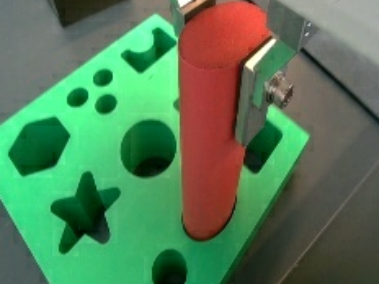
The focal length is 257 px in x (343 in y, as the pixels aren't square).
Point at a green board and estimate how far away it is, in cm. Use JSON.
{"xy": [49, 212], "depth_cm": 20.8}
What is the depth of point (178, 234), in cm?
20.6
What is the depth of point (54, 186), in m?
0.22
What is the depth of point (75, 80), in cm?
27.6
